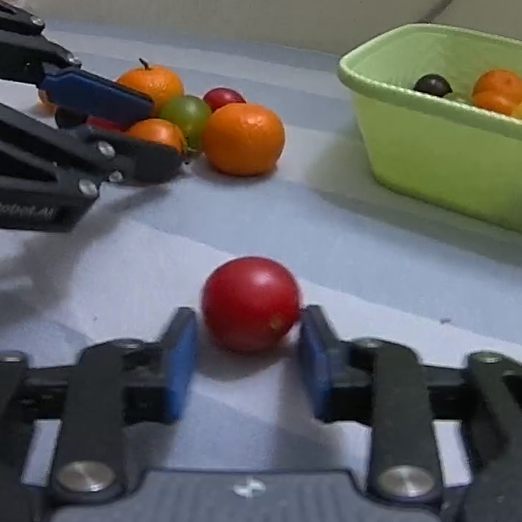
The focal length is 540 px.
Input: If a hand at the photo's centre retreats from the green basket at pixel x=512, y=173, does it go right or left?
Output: Left.
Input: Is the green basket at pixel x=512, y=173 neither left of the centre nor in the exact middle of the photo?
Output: Yes.
